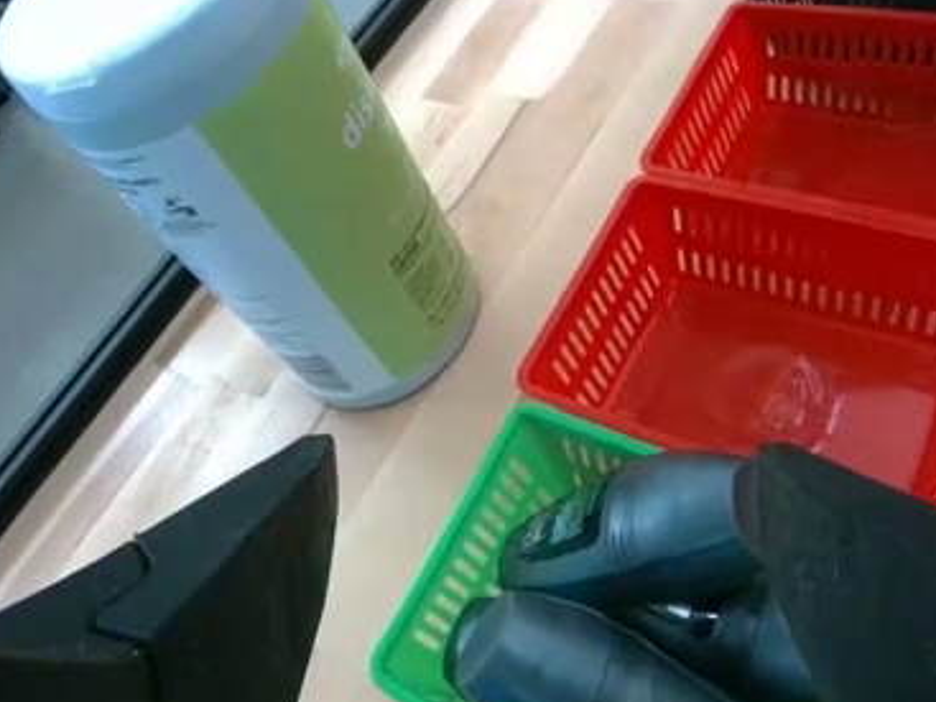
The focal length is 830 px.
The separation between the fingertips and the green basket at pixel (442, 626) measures 0.207 m.
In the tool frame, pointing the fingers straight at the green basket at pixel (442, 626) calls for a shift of 0.021 m to the left and 0.146 m down.
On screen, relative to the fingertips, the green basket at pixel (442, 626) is lower.
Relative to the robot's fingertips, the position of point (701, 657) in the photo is lower.
